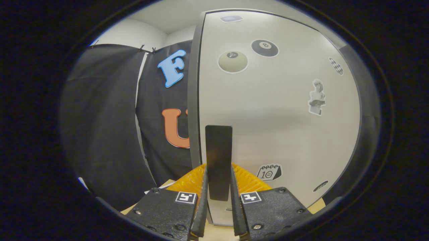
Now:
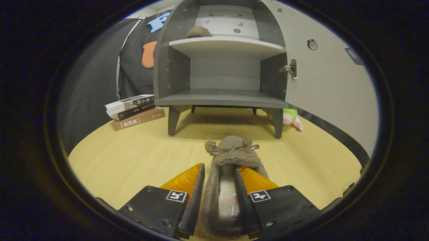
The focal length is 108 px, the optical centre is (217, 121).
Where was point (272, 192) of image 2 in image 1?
on the gripper
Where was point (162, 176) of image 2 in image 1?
out of view
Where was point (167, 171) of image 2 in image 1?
out of view
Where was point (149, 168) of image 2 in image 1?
out of view
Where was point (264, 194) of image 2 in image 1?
on the gripper
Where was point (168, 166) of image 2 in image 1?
out of view
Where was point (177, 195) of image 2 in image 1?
on the gripper
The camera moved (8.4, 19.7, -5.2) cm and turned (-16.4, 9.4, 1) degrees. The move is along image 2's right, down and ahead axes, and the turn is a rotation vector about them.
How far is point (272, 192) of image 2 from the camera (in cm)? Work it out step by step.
Same point in image 1: it moves with the camera, so can't triangulate
Estimated depth ≈ 5.9 cm
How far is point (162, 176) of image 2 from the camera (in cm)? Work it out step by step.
Same point in image 1: out of view, so can't triangulate
Estimated depth ≈ 16.8 cm
